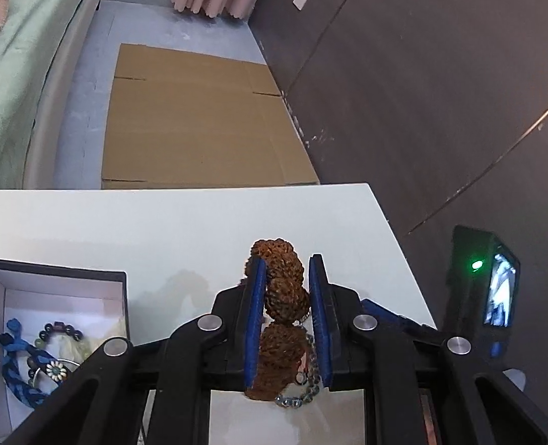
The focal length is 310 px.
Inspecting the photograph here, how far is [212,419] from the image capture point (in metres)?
0.20

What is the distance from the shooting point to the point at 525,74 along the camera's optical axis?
43.0cm

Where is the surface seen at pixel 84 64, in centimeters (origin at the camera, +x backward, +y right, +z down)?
(-86.9, -70.6, -55.2)

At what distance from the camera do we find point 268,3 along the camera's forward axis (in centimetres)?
128.1

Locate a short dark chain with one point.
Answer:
[298, 401]

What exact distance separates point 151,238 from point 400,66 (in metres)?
0.78

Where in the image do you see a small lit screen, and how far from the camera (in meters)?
[498, 292], 0.144 meters

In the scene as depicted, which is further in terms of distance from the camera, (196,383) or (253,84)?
(253,84)

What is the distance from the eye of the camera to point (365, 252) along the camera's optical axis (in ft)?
1.12

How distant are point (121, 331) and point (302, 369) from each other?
0.15 m

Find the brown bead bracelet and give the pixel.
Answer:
[279,281]

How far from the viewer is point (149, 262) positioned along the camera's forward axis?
23.8cm

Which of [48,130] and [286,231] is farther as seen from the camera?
[48,130]

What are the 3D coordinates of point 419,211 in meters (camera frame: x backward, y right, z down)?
(-0.719, 0.366, -0.022)

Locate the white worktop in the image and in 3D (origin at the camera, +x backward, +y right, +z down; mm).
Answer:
(163, 226), at (-259, -96, 5)

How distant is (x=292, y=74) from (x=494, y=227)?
959 millimetres

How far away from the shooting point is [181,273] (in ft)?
0.81

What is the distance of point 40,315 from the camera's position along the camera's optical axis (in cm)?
17.2

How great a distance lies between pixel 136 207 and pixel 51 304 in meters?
0.12

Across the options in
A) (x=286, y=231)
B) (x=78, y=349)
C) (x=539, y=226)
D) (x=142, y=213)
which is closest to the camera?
(x=78, y=349)

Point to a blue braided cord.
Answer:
(10,361)

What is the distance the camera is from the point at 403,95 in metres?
0.72
